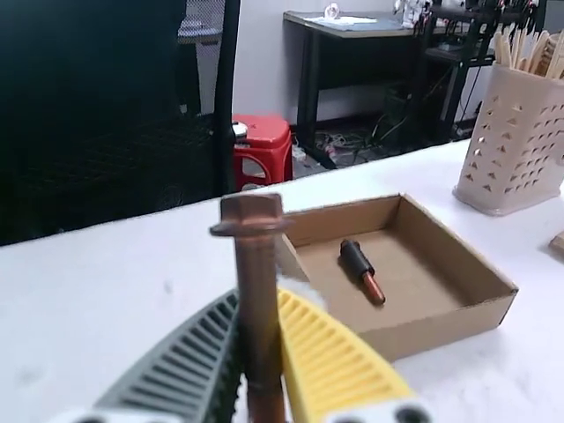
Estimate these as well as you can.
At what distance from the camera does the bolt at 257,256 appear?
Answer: Close to 9.3 centimetres.
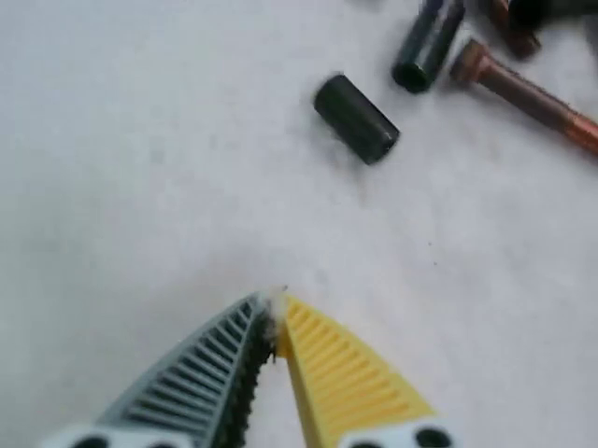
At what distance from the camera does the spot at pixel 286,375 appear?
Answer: Close to 15.6 centimetres.
